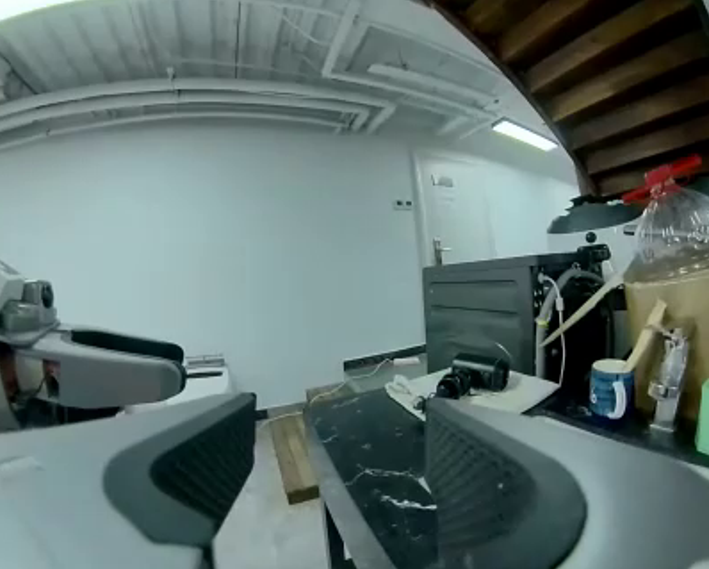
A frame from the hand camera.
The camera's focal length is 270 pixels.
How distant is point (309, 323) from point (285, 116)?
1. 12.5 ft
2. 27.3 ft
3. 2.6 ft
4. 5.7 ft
4
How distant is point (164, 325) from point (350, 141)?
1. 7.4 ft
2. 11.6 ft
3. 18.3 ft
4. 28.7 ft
1
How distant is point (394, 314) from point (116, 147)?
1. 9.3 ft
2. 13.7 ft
1
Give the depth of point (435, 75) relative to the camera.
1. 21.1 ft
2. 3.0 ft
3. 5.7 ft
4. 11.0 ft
3
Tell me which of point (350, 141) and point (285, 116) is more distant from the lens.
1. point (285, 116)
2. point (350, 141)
2
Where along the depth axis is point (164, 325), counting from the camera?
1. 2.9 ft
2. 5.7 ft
2
